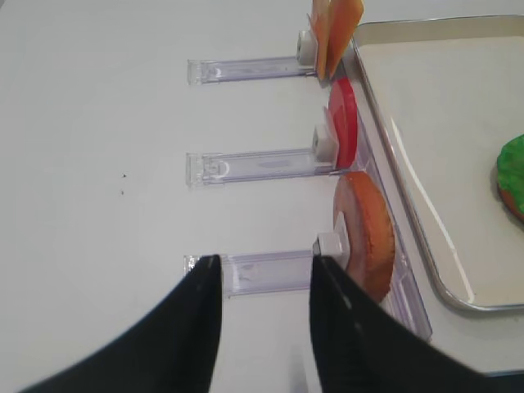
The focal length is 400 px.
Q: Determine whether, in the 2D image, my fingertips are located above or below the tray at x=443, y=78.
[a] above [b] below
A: [b] below
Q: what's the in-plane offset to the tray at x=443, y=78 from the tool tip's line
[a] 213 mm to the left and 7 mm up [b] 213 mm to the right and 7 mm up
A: [b] 213 mm to the right and 7 mm up
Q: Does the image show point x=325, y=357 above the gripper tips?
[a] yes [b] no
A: [b] no
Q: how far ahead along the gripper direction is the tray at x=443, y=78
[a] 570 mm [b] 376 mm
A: [b] 376 mm
